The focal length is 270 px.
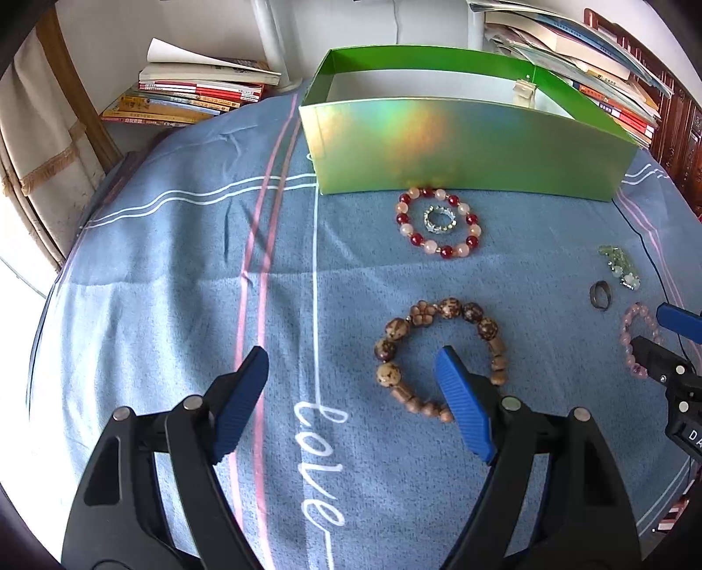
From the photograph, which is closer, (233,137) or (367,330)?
(367,330)

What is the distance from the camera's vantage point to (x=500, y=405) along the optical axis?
0.224ft

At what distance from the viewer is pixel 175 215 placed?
0.667ft

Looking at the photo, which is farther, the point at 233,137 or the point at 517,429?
the point at 233,137

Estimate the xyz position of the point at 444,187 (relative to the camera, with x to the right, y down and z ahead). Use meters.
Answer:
(0.068, -0.066, 0.179)

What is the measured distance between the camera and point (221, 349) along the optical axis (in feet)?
0.450

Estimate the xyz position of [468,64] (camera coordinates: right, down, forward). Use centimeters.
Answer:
(14.6, -26.4, 23.0)

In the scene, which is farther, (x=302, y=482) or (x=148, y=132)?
(x=148, y=132)

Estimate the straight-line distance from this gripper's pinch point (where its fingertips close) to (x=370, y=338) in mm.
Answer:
11

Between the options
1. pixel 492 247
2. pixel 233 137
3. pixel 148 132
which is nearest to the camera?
pixel 492 247

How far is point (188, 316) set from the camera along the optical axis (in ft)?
0.492

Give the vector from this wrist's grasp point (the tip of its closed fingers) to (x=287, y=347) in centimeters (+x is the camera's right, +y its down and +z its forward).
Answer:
(-3.3, 0.1, 0.4)

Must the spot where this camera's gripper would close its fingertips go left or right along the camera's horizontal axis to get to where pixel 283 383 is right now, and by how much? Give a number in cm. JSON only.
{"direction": "left", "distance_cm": 3.3}

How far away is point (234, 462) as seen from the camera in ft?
0.335

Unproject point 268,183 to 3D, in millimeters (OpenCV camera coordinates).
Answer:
(-69, -80, 209)

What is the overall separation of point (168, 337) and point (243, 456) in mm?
91

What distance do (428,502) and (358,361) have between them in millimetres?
79

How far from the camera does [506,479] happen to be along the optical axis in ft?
0.136

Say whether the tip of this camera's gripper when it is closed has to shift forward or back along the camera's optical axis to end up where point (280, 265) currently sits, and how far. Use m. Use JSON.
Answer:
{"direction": "forward", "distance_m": 0.033}

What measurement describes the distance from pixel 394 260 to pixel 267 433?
0.117 m

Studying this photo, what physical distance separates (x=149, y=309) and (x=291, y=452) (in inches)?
5.70

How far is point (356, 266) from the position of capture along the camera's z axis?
157 mm

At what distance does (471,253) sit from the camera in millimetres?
152

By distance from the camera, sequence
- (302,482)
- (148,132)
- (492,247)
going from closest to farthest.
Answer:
(302,482) → (492,247) → (148,132)

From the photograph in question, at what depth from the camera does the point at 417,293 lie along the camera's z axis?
0.143 metres

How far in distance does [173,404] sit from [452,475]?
0.504 feet

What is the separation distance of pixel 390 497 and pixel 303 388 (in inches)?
2.70
